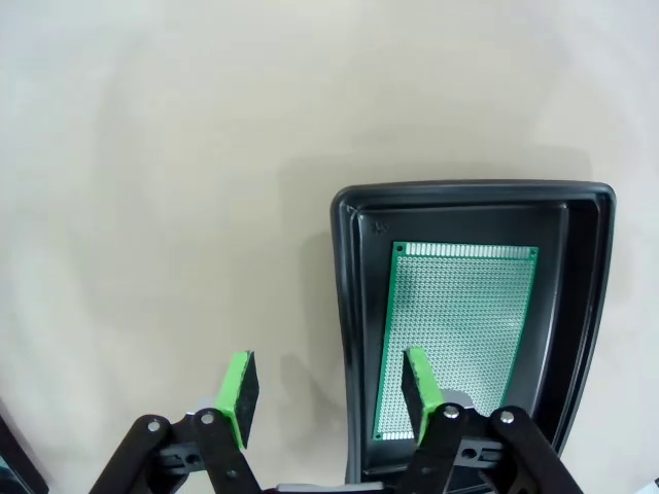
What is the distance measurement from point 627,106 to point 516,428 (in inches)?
7.59

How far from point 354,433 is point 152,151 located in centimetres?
16.8

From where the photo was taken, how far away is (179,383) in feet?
0.630

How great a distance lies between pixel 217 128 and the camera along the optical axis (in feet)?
0.521

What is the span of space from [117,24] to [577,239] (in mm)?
264

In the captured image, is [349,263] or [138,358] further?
[138,358]

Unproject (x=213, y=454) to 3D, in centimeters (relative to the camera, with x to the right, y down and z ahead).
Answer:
(-3.4, 5.9, 9.3)

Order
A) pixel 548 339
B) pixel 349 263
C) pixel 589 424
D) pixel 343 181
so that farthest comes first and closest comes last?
1. pixel 589 424
2. pixel 548 339
3. pixel 343 181
4. pixel 349 263

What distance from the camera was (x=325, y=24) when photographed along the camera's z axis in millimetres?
148

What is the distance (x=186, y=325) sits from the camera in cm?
18.3

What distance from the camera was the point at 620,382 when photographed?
0.202 meters

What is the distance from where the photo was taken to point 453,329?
7.27 inches

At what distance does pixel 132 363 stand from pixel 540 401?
25.1 cm

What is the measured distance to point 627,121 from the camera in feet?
0.516

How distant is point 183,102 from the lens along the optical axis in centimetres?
15.5

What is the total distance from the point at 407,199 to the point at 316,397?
0.397 feet

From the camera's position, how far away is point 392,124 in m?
0.160

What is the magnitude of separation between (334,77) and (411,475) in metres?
0.155

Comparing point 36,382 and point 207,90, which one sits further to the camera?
point 36,382

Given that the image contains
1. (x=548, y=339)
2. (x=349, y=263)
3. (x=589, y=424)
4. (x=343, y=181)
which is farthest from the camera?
(x=589, y=424)

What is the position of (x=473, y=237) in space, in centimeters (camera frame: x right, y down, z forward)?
(7.1, -0.7, 17.3)

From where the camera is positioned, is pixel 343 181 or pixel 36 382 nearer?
pixel 343 181

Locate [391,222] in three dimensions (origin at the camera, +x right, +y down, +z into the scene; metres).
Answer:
(0.029, -0.013, 0.171)
